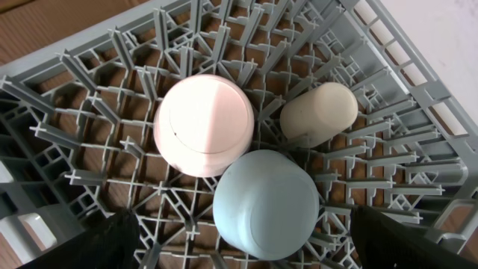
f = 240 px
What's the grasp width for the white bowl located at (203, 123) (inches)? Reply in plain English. In reality, the white bowl located at (203, 123) is 4.4 in wide.
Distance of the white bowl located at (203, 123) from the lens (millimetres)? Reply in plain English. The distance from the camera to the white bowl located at (203, 123) is 248 mm.
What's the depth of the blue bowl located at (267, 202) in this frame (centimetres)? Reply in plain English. Relative to the camera, the blue bowl located at (267, 202) sits at a depth of 23.5 cm.
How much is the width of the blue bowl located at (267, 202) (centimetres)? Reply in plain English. From the image, the width of the blue bowl located at (267, 202) is estimated at 11.3 cm.
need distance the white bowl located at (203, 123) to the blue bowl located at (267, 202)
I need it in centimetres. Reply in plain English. The distance from the white bowl located at (203, 123) to the blue bowl located at (267, 202) is 10.0 cm.
